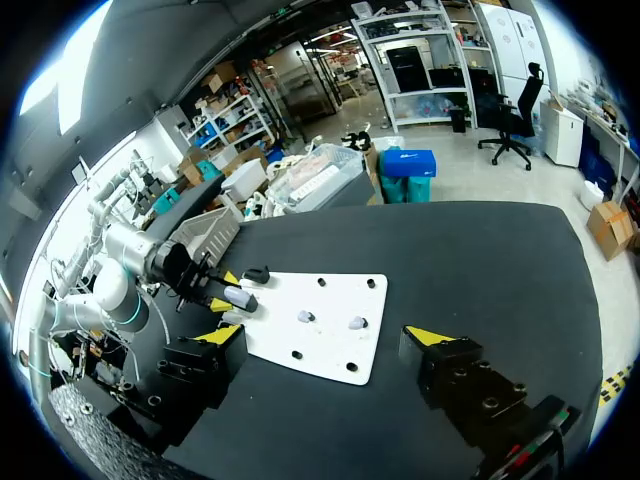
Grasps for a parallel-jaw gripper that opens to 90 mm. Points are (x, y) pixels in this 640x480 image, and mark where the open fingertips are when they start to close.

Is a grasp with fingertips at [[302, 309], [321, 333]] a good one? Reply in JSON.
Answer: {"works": true}

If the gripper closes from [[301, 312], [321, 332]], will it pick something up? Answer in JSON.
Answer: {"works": true}

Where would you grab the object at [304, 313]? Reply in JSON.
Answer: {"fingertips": [[297, 324], [322, 316]]}

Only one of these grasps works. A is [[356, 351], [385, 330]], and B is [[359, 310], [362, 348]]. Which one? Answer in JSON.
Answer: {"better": "B", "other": "slips"}

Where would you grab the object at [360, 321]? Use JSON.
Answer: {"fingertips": [[347, 338], [374, 318]]}

